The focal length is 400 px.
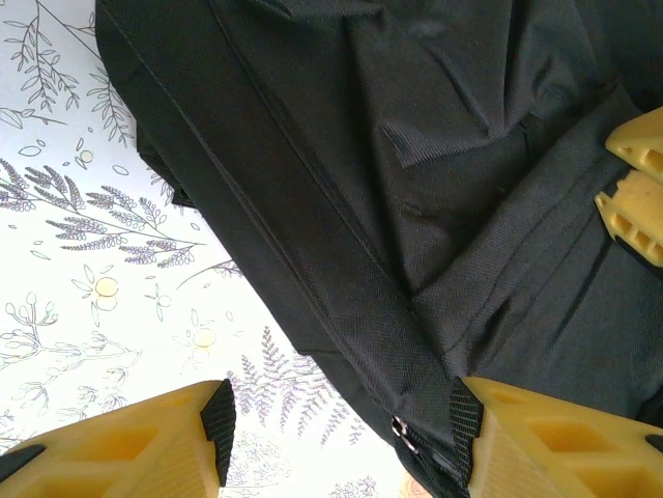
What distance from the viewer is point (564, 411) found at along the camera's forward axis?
0.072 metres

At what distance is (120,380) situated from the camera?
8.32 inches

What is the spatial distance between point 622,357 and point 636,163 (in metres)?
0.139

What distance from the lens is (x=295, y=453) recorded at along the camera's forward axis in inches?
9.94

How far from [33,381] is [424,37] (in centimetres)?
24.3

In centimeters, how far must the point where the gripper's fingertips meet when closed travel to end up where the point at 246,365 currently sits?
15.9

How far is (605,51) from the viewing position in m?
0.217

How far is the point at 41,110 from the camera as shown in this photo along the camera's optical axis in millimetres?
196

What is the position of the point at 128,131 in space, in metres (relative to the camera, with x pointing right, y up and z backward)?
(-0.109, 0.063, -0.212)

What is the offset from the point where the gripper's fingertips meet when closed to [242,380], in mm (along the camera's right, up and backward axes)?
(-56, -43, -145)

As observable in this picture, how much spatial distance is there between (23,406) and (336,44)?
0.221 metres

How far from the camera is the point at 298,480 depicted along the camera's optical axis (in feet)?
0.831

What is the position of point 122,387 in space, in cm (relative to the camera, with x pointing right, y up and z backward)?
(-11.2, -7.3, -21.2)

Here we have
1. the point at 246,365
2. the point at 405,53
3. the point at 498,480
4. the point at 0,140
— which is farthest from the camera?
the point at 246,365

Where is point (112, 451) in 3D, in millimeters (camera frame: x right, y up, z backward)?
(-40, -36, -71)

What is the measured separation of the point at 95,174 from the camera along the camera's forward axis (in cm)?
20.6

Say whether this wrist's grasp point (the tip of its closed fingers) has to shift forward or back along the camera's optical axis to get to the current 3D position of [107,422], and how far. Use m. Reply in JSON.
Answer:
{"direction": "back", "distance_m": 0.022}

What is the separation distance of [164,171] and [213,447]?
0.171m

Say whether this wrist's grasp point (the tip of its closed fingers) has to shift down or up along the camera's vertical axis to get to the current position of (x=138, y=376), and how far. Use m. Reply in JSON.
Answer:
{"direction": "down", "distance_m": 0.033}

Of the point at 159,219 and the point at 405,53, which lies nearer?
the point at 405,53

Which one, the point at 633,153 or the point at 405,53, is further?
the point at 633,153

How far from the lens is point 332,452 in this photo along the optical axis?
263 millimetres

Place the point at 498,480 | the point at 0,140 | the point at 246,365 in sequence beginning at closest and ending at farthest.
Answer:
the point at 498,480, the point at 0,140, the point at 246,365

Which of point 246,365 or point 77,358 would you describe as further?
point 246,365

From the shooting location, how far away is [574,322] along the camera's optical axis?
228 millimetres

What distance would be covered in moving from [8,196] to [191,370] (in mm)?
125

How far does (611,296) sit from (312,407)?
196 mm
